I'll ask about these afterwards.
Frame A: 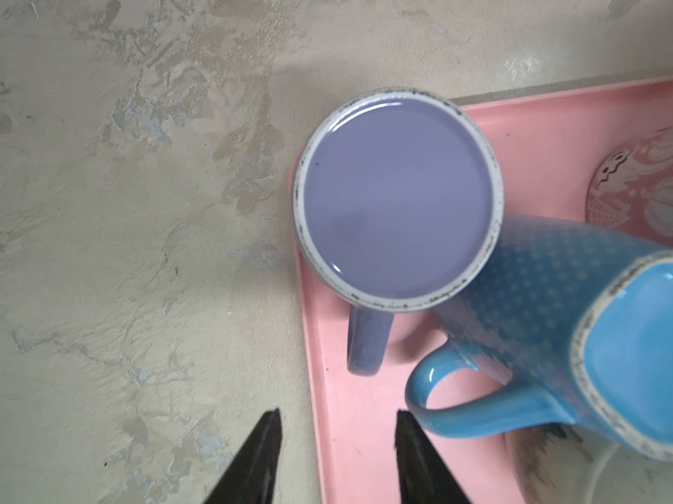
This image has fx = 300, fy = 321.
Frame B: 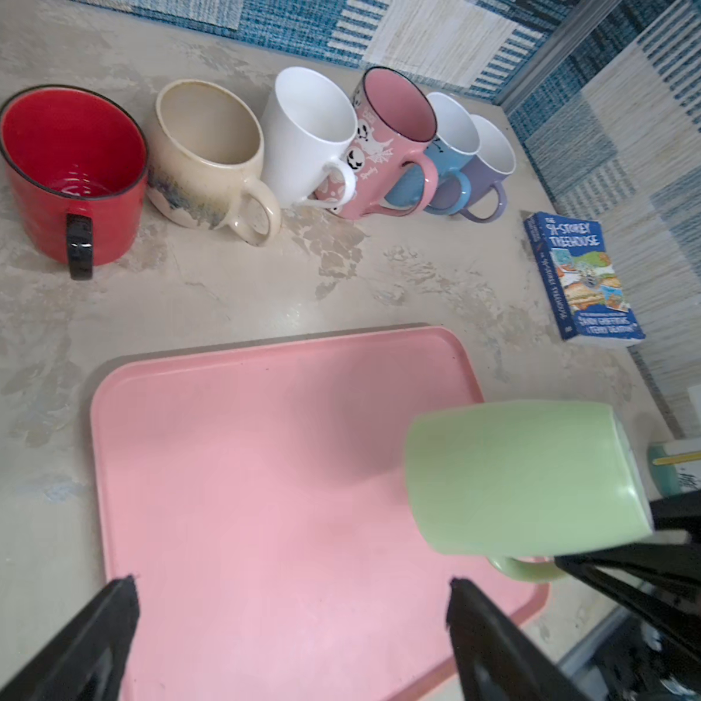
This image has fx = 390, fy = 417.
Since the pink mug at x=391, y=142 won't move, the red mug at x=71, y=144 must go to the right in the image to meet it.
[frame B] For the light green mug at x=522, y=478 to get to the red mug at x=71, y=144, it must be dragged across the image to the left.
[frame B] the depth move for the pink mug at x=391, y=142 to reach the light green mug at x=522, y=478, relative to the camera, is closer
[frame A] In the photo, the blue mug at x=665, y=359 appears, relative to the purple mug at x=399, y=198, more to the right.
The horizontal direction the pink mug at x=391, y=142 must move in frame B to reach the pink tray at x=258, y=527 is left.
